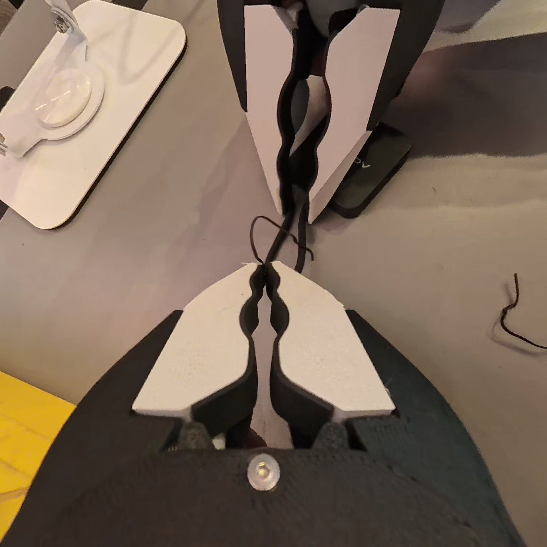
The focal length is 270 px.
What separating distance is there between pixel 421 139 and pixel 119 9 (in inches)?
12.70

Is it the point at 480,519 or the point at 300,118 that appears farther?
the point at 300,118

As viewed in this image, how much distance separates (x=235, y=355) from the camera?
0.075 meters

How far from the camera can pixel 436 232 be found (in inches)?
6.61

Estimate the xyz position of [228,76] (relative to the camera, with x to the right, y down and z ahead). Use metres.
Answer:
(-0.039, -0.164, 0.233)

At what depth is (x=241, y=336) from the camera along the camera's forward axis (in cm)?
8.2

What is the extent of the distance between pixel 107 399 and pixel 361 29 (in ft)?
0.518

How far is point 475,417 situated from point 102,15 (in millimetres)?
464

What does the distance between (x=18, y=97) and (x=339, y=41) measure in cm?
34.5

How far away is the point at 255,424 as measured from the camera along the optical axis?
0.160 metres

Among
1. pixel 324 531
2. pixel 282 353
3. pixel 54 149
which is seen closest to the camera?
pixel 324 531

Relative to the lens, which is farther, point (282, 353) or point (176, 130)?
point (176, 130)

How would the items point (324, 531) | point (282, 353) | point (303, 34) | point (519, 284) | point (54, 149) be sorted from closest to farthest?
point (324, 531) → point (282, 353) → point (303, 34) → point (519, 284) → point (54, 149)

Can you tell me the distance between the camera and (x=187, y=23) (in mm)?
259

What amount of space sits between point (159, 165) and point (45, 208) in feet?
0.373

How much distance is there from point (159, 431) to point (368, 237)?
15.8cm

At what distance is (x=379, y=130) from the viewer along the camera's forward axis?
0.182 metres

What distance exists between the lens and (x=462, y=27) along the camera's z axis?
0.651 ft

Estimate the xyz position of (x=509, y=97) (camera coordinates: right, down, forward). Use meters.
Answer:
(0.148, -0.110, 0.180)

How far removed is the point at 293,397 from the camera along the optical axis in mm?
66

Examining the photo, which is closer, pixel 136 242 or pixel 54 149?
pixel 136 242

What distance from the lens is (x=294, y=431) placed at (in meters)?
0.153

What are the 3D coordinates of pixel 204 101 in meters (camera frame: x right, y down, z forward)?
(-0.059, -0.144, 0.232)
